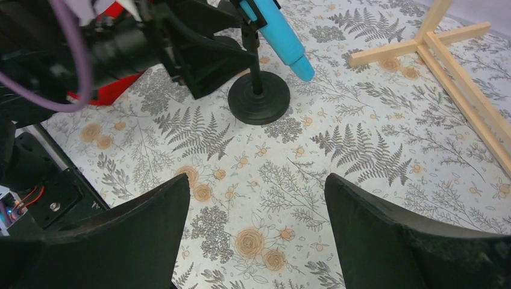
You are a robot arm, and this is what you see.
### If the end effector travels 60 centimeters straight along where it's pointed, does it stop short of the black round-based stand at (260,108)?
[A] No
[B] Yes
A

### From the tips of the fingers, how far forward along the approach axis is the cyan microphone at (277,32)?
[A] 15 centimeters
[B] 7 centimeters
[C] 10 centimeters
[D] 21 centimeters
D

### Are you pointing at the cyan microphone at (277,32) closely enough that the miss is under 1.3 centimeters?
[A] No
[B] Yes
A

